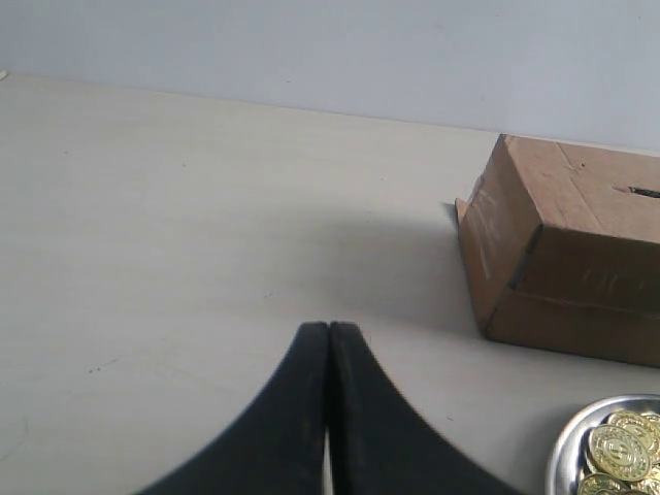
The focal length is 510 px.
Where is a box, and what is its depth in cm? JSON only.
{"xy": [578, 249], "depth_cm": 31.5}
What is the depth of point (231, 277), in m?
0.390
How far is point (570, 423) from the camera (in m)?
0.306
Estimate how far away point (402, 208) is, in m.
0.500
